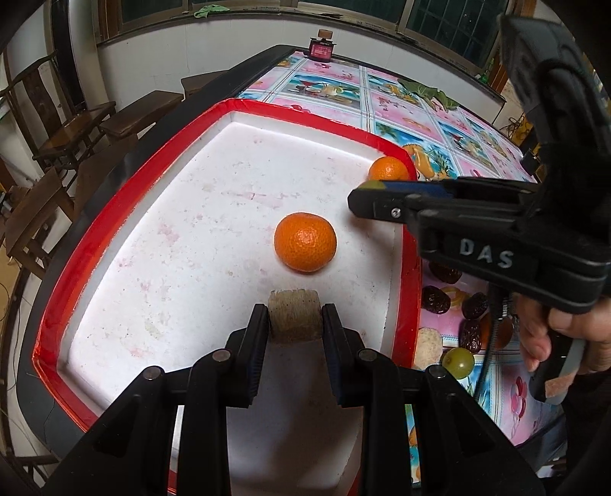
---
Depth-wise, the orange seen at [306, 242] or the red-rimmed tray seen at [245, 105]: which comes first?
the orange
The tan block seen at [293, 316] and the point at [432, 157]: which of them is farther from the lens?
the point at [432, 157]
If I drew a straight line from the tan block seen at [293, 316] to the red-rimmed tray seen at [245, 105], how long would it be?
22.0 centimetres
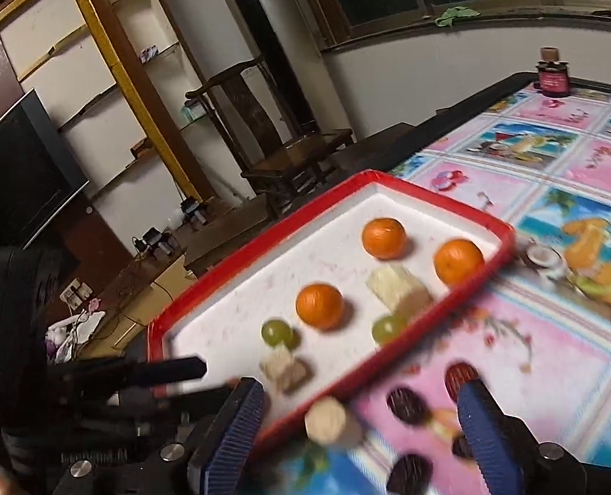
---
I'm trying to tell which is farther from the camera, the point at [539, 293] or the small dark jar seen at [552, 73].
the small dark jar seen at [552, 73]
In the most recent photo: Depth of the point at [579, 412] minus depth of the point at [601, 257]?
-6.4 centimetres
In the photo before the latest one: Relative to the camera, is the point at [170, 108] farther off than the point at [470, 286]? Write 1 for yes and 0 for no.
1
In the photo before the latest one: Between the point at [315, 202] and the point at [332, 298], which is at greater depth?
the point at [315, 202]
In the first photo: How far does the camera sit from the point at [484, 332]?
12.9 centimetres
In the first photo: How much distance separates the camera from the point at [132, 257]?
13.7 centimetres
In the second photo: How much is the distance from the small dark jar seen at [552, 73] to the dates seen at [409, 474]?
61.0 centimetres
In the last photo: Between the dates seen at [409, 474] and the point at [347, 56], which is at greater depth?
the point at [347, 56]
